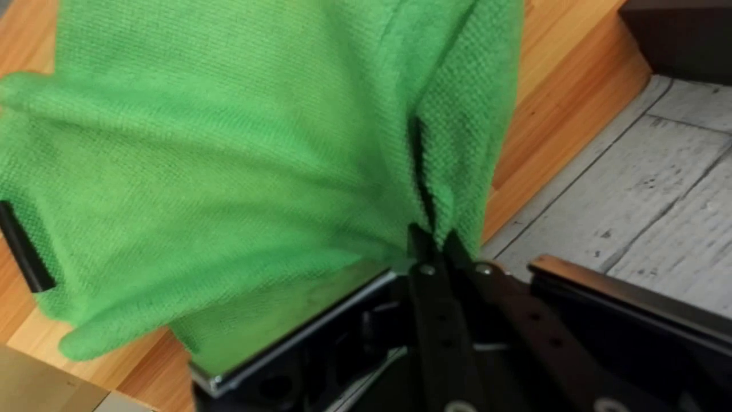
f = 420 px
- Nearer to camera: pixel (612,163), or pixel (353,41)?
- Pixel (353,41).
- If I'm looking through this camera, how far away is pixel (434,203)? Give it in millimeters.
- 157 millimetres.
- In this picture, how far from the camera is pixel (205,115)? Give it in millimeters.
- 187 millimetres.
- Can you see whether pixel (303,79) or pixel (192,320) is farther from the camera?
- Pixel (192,320).
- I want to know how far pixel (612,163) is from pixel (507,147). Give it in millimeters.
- 50 millimetres.
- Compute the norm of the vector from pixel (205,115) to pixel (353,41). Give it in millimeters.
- 76 millimetres.
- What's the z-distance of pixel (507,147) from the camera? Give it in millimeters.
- 220 millimetres.
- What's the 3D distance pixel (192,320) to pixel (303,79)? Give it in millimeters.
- 138 millimetres.
